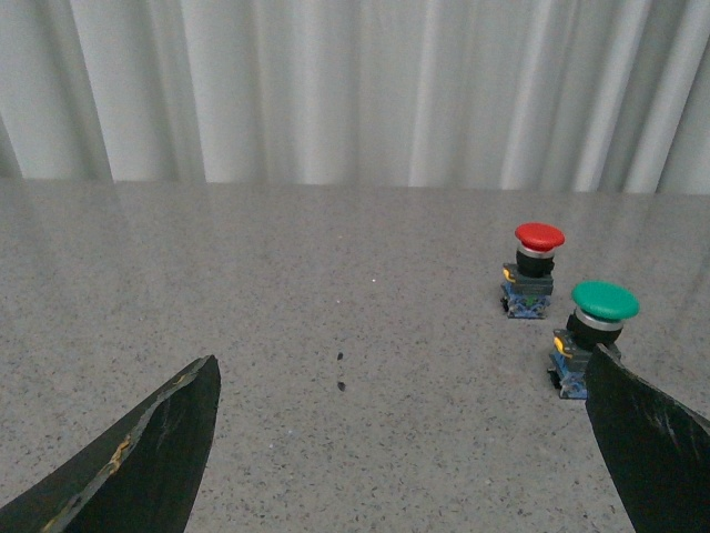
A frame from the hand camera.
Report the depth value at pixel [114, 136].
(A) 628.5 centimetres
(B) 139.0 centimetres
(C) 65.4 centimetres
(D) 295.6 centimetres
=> C
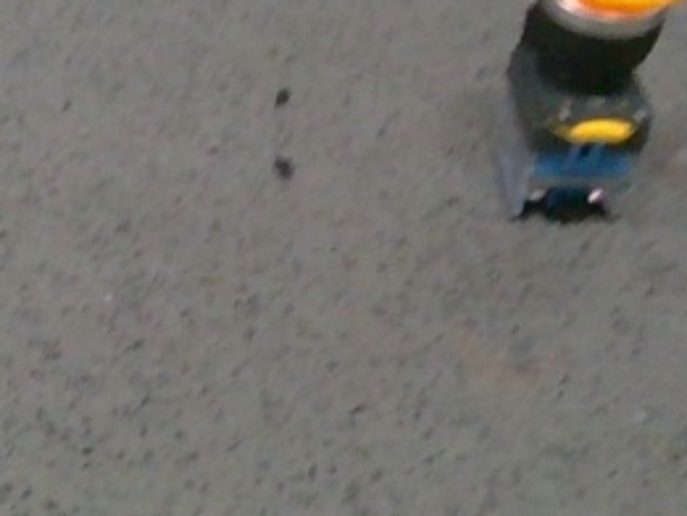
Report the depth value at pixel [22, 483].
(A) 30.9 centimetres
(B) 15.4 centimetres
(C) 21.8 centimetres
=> C
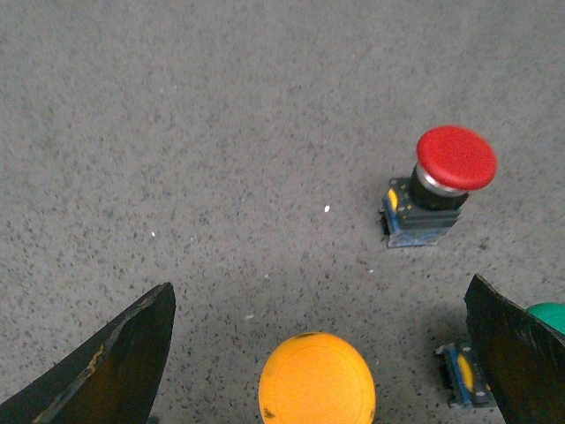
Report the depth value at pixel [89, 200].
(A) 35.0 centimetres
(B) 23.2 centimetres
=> B
